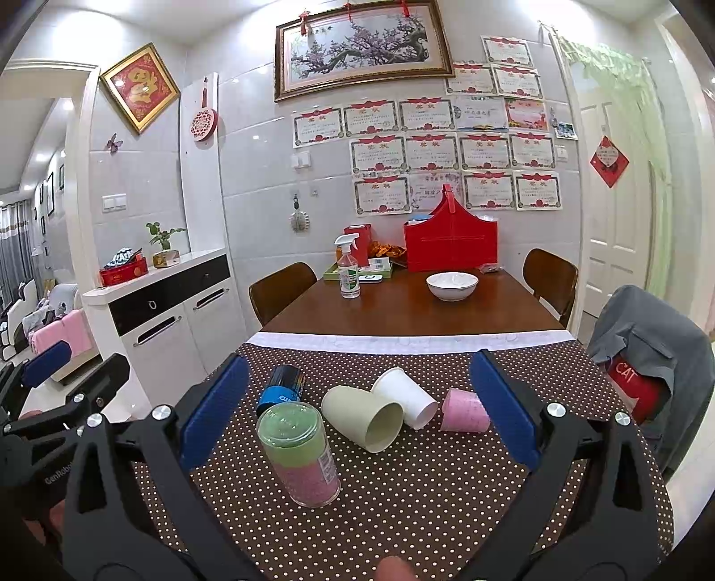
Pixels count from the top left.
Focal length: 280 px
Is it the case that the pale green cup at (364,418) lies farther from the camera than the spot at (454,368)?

No

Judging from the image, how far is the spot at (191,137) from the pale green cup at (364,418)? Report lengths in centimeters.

Approximately 194.1 centimetres.

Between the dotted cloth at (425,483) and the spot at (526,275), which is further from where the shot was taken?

The spot at (526,275), it's more distant.

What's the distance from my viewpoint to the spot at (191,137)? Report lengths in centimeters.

143.4 centimetres from the camera.

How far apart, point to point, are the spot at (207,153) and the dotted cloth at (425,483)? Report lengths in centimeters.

Around 190.4 centimetres, point to point.

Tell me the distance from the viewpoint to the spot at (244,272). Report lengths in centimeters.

It's roughly 165.2 centimetres from the lens.

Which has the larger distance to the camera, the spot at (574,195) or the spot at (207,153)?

It would be the spot at (207,153).

